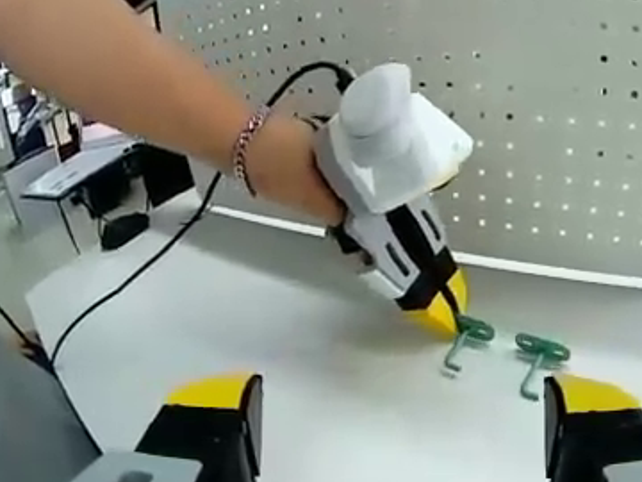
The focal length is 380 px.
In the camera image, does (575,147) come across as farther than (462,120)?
No

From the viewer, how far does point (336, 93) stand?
1.176 feet

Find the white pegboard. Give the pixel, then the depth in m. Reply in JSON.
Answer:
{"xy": [571, 68], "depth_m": 0.214}

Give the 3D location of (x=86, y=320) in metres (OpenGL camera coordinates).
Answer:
(-0.302, -0.106, -0.406)

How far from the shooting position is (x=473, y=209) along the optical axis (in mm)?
332

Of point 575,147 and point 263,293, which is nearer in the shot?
point 575,147

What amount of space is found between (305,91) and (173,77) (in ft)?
0.665

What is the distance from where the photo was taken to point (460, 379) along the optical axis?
0.248 m

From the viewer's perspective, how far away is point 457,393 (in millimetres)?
238

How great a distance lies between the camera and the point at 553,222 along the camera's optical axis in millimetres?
287

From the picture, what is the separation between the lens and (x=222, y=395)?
98 mm

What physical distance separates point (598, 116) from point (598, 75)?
1.31 inches

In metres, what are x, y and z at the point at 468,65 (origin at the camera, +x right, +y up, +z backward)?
(0.116, 0.143, -0.265)

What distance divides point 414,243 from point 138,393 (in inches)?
10.84

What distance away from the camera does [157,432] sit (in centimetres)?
7.9

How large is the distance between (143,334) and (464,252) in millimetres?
349

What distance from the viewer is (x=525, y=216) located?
0.991ft
